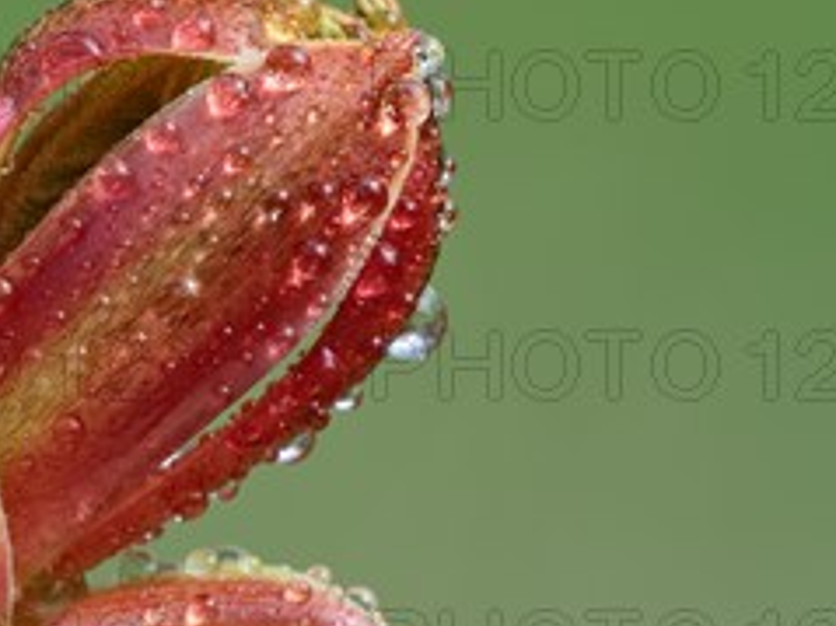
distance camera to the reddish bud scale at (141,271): 10.9cm.
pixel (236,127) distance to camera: 10.9cm.
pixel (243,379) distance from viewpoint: 10.9cm.
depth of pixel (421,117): 10.9cm.
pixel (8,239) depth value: 11.2cm.
